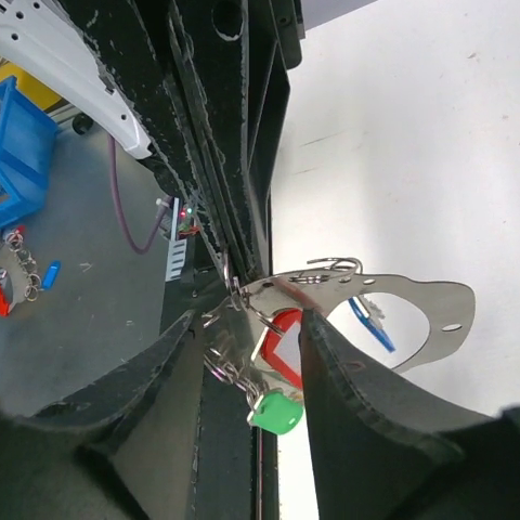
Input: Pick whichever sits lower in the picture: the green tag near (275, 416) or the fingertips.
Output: The green tag near (275, 416).
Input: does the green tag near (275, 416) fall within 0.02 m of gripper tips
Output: No.
